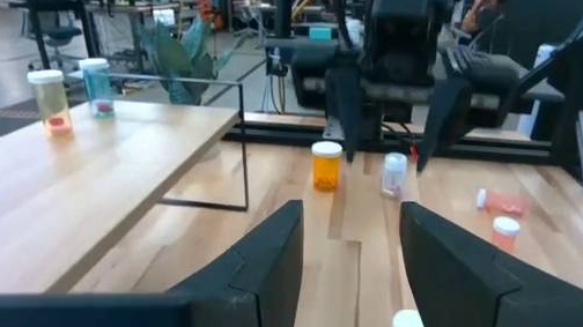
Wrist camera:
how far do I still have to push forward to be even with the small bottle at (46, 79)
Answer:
24.2 cm
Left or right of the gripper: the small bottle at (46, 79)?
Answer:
Left
